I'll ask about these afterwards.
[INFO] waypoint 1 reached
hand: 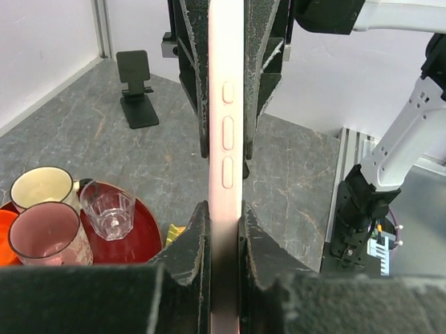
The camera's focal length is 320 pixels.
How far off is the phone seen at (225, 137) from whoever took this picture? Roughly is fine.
About 109 mm.
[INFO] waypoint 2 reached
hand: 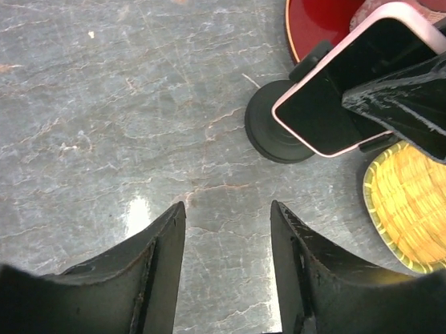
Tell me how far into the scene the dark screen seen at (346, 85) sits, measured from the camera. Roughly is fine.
The depth is 217 mm.
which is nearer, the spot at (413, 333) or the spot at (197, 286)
That's the spot at (413, 333).
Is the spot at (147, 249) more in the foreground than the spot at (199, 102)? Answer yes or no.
yes
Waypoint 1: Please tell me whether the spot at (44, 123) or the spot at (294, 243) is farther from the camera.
The spot at (44, 123), it's more distant.
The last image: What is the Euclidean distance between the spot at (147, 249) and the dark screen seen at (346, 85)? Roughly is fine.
Just about 185 mm.
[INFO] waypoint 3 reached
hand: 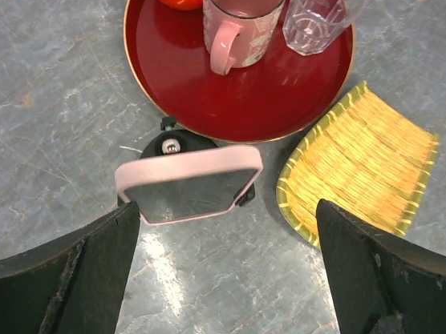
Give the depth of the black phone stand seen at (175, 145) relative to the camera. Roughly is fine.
Its depth is about 235 mm.
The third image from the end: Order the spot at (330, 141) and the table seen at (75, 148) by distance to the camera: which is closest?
the table seen at (75, 148)
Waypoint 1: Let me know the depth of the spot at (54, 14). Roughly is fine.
Approximately 736 mm.
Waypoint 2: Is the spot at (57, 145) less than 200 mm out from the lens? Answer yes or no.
no
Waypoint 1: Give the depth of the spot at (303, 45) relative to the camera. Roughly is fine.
739 mm, roughly.
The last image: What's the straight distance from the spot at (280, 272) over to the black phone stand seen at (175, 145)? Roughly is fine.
About 244 mm apart.
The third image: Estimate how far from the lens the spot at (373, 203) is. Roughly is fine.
The spot at (373, 203) sits about 399 mm away.
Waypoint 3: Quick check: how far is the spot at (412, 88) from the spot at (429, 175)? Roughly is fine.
Roughly 133 mm in a straight line.
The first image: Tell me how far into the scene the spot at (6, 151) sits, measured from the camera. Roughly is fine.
That's 646 mm.
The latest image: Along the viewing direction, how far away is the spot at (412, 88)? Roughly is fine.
The spot at (412, 88) sits about 438 mm away.
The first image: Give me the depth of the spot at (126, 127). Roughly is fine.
Depth: 742 mm.
